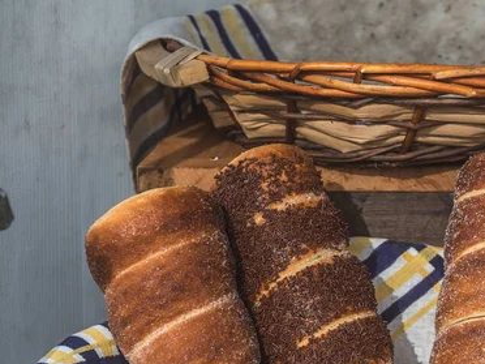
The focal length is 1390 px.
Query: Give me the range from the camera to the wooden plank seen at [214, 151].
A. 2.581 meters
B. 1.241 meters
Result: B
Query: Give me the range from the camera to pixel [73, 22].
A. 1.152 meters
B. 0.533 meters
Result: A
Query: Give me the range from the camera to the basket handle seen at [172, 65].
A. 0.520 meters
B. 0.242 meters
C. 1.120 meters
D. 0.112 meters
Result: C
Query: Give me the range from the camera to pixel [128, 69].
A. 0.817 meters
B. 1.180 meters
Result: B
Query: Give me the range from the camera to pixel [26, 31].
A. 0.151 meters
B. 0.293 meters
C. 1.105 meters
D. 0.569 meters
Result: C
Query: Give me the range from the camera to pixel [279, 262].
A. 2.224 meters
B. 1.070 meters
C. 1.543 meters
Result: B
